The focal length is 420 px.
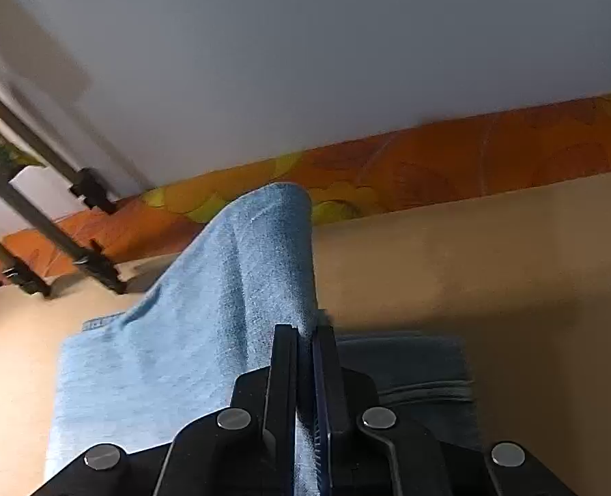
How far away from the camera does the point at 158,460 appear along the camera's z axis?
7.3 cm

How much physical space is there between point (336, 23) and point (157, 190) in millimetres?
226

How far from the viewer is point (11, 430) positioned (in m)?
0.27

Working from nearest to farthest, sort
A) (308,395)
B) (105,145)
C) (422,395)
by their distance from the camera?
(308,395), (422,395), (105,145)

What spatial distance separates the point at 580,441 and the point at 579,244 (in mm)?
117

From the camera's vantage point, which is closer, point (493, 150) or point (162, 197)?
point (493, 150)

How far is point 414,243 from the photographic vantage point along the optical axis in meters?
0.26

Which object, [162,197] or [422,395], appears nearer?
[422,395]

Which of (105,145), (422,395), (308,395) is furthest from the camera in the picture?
(105,145)

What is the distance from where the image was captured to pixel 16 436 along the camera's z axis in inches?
10.39

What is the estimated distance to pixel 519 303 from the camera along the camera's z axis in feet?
0.70

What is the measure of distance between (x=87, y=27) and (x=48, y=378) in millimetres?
278

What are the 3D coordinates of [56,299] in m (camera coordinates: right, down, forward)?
(-0.234, 0.053, 0.345)

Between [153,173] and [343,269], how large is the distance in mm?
204

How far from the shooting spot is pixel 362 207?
29.0cm

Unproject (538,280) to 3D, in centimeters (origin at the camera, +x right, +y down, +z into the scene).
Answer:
(13.4, 2.0, 21.5)

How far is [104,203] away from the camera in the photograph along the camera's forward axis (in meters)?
0.38

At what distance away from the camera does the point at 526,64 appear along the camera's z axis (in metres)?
0.26

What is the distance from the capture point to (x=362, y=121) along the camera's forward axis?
31.2 centimetres

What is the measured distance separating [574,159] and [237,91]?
25.1cm

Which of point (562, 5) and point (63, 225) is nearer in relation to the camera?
point (562, 5)

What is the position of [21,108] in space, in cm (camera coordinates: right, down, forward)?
(-24.5, -11.6, 28.7)

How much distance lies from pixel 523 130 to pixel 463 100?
5.2cm
